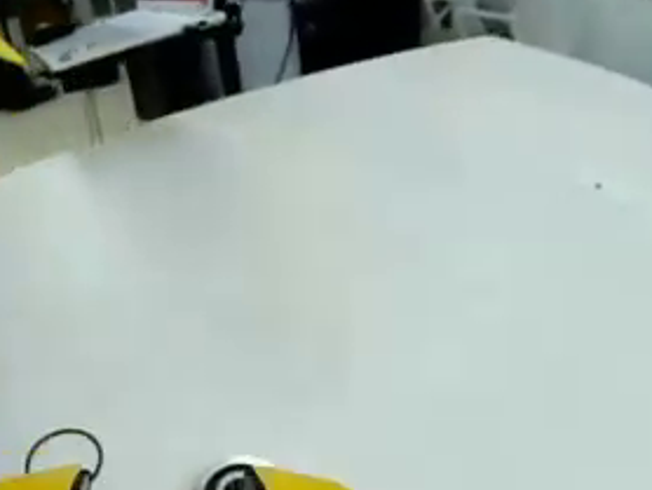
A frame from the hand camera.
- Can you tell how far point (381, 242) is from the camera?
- 38.6 cm
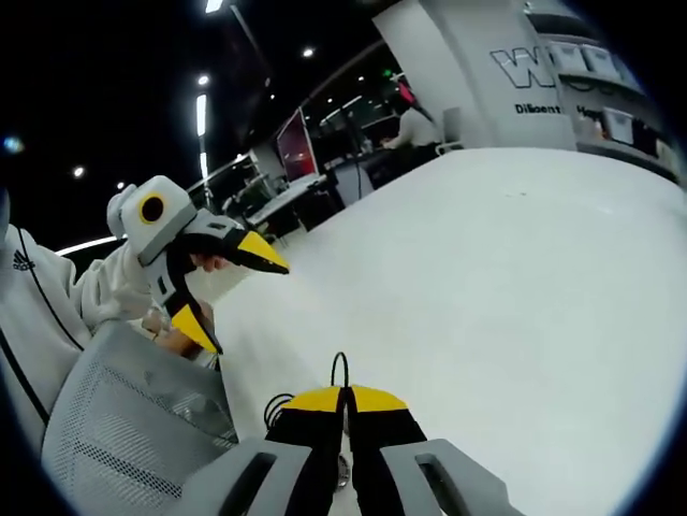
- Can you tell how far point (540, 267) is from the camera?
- 19.1 cm
